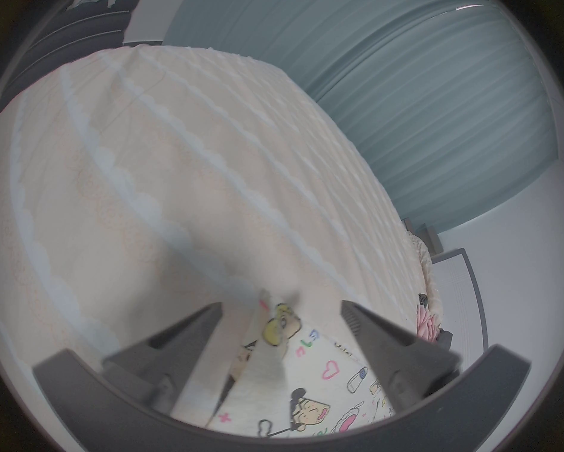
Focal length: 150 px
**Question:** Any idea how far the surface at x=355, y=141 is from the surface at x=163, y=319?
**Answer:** about 129.3 cm

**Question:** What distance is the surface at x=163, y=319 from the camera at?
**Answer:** about 6.6 cm

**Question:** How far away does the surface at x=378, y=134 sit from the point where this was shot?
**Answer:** about 89.0 cm

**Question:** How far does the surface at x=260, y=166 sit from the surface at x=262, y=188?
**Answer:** about 3.2 cm

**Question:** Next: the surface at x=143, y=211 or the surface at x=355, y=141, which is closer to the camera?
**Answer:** the surface at x=143, y=211

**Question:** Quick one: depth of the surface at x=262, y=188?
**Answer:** about 15.9 cm

